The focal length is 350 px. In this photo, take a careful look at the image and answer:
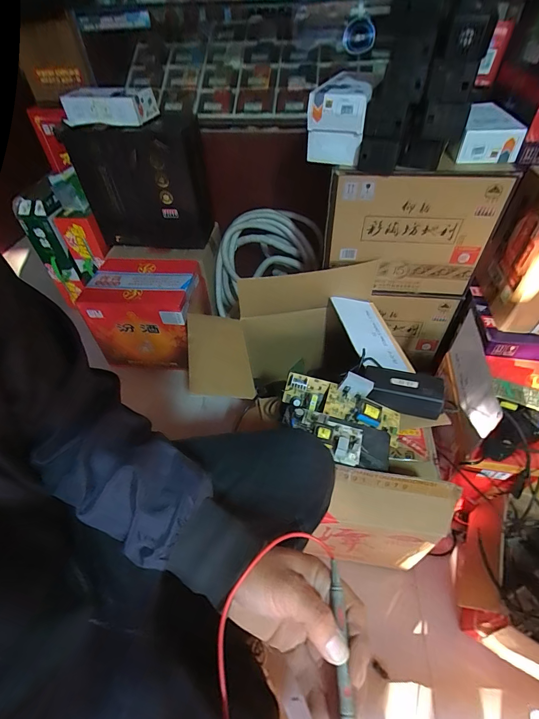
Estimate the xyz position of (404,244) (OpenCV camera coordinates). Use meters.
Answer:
(0.327, -0.279, 0.836)

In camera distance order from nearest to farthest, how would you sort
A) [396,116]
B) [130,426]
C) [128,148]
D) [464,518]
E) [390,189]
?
[130,426], [396,116], [390,189], [464,518], [128,148]

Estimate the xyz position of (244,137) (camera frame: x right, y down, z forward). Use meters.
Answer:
(-0.075, -0.668, 1.038)

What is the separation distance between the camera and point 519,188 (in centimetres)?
73.1

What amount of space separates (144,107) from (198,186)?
0.230 m

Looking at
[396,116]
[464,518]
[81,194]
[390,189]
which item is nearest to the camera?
[396,116]

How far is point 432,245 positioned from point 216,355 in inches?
22.92

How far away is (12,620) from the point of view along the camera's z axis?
24.6 cm

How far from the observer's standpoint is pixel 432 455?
2.107ft

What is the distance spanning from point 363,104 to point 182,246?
2.282 ft

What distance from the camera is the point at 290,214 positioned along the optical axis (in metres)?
1.212

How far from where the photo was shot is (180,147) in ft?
3.163

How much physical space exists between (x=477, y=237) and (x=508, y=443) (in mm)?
470

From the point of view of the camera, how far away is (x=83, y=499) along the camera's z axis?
1.061 ft

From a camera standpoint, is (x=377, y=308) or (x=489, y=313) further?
(x=377, y=308)

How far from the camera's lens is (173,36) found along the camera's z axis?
1076mm

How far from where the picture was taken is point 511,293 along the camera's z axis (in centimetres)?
78.7

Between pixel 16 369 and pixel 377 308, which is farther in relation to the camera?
pixel 377 308

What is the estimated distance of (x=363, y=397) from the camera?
2.206ft

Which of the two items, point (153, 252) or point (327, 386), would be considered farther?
point (153, 252)

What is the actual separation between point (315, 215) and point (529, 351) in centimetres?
77.9

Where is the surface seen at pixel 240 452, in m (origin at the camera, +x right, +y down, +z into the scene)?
(-0.038, 0.121, 0.448)

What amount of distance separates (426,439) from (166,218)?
96.4 centimetres
